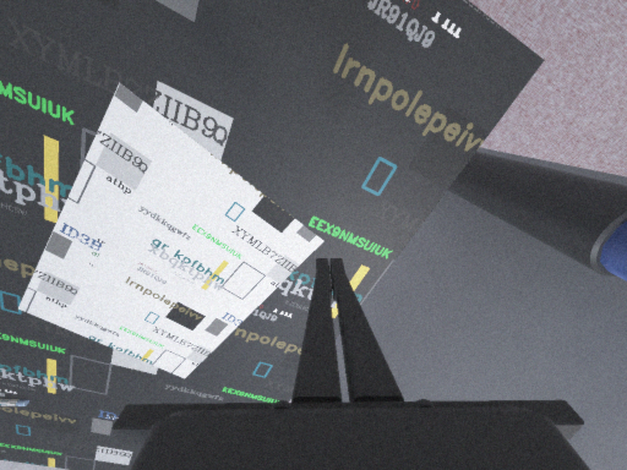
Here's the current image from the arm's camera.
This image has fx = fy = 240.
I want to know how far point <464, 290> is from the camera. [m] approx. 0.498 metres
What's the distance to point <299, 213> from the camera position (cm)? approx. 23.4 centimetres
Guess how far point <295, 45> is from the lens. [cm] approx. 17.4 centimetres
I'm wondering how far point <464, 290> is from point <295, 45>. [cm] approx. 52.5 centimetres
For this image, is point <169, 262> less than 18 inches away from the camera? yes
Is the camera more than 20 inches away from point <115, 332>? no
